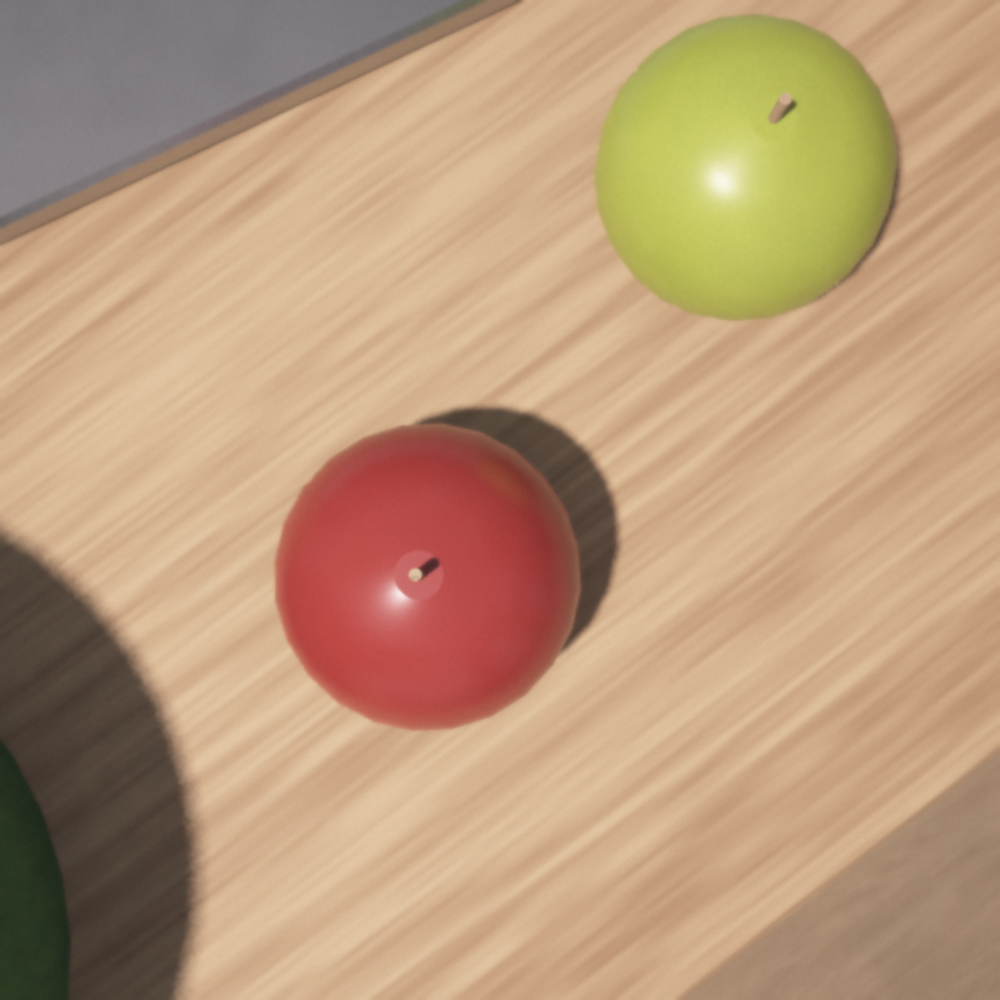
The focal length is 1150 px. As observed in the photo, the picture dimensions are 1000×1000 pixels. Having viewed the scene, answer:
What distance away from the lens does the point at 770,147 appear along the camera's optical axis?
249 millimetres

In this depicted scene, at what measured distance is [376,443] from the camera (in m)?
0.26

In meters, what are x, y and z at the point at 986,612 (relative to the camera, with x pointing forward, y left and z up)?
(0.308, -0.130, -0.030)

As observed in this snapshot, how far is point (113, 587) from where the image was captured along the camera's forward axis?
308 millimetres

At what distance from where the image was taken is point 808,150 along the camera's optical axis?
0.820ft

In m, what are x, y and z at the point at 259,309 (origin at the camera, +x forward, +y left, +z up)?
(0.313, 0.065, 0.052)

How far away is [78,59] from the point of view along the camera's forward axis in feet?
1.00

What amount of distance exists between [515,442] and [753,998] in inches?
28.76

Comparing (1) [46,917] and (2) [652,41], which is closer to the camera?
(1) [46,917]

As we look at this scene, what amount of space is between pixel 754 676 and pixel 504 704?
8.0cm

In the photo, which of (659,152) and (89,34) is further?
(89,34)

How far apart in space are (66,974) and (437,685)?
0.14 m

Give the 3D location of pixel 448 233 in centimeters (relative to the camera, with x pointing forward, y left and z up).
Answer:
(31.5, 1.4, 7.3)

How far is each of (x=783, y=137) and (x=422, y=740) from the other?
0.17 metres

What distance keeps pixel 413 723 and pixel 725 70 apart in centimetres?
16.0

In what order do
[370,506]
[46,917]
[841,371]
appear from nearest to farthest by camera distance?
[370,506], [46,917], [841,371]

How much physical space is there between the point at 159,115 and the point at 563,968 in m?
0.25

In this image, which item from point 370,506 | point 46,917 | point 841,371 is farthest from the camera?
point 841,371

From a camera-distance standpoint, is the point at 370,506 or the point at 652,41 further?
the point at 652,41

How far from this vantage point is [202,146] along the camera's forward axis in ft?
1.03

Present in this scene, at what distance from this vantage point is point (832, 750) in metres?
0.30

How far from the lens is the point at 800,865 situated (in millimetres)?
303

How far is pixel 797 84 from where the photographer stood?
0.823 ft
